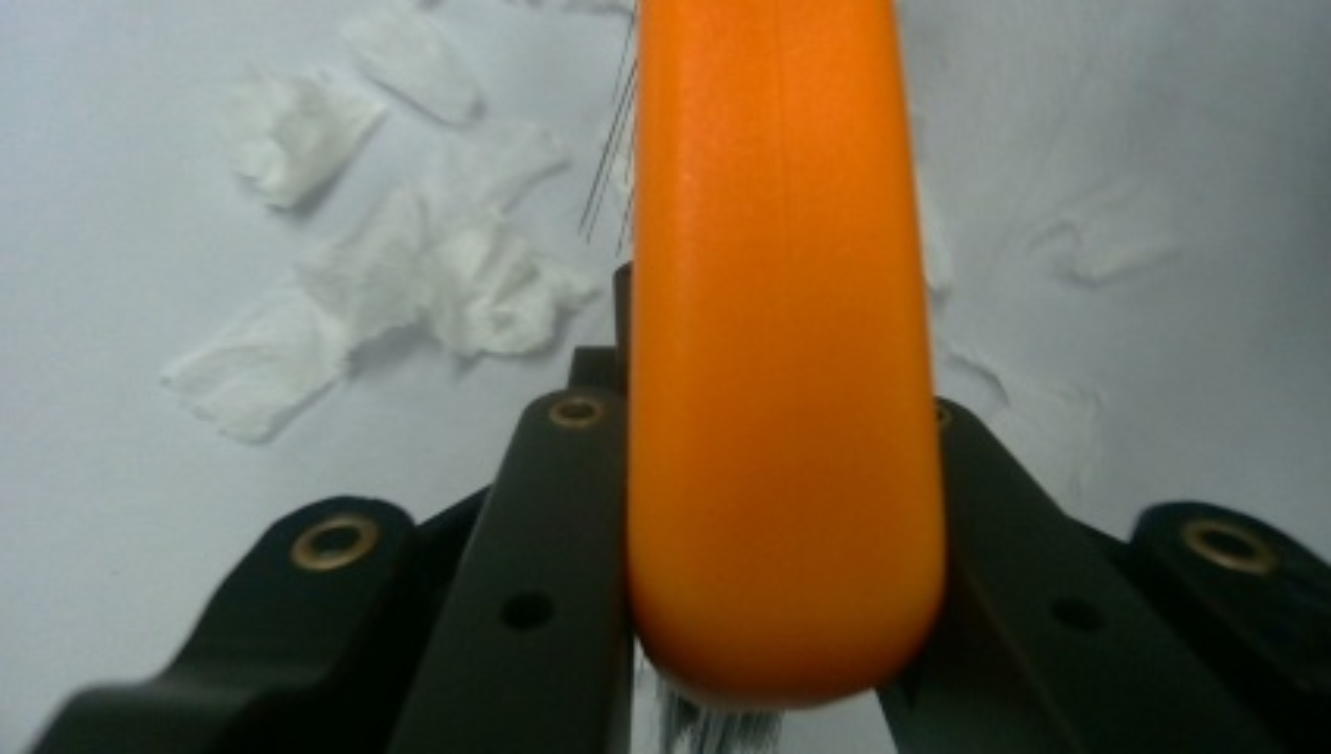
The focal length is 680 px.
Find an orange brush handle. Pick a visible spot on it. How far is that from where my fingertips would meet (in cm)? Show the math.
Where the fingertips would meet: pixel (695, 347), depth ≈ 10.8 cm
Orange brush handle: pixel (783, 435), depth ≈ 6.3 cm
Forward = object depth - fingertip depth = 6.3 - 10.8 = -4.5 cm
Right of the fingertips ≈ 0.6 cm
Down from the fingertips ≈ 1.0 cm
Distance = √(forward² + right² + down²) = √((-4.5)² + 0.6² + 1.0²) = 4.6 cm
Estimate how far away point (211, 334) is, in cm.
20.3
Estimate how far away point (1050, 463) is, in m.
0.181
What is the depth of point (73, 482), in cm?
19.0
